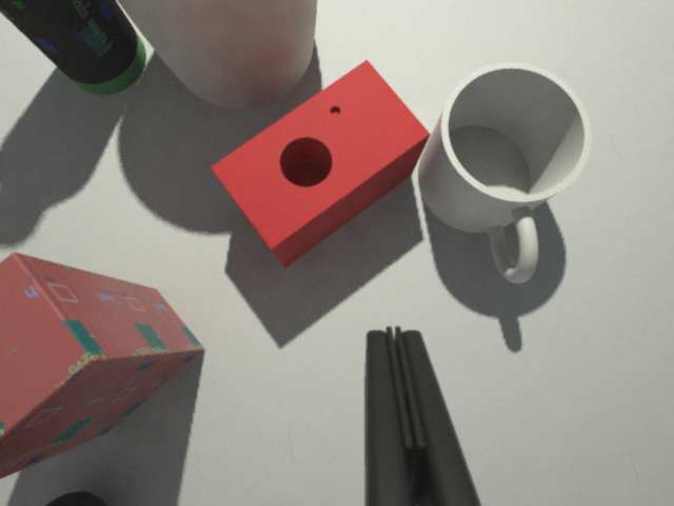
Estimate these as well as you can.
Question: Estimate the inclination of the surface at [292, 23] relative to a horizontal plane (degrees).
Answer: 87

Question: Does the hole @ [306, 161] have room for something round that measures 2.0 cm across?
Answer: Yes.

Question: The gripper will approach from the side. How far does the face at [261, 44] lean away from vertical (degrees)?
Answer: 3

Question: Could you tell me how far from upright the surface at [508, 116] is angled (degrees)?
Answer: 0

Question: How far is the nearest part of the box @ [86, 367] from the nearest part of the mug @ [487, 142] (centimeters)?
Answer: 18.2

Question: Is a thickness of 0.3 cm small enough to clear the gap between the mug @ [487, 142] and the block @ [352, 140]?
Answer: Yes.

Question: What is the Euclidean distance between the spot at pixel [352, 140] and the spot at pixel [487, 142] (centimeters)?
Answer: 12.0

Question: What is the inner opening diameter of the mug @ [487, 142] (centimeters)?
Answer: 7.6

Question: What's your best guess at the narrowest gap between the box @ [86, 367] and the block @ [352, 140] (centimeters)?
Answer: 7.5

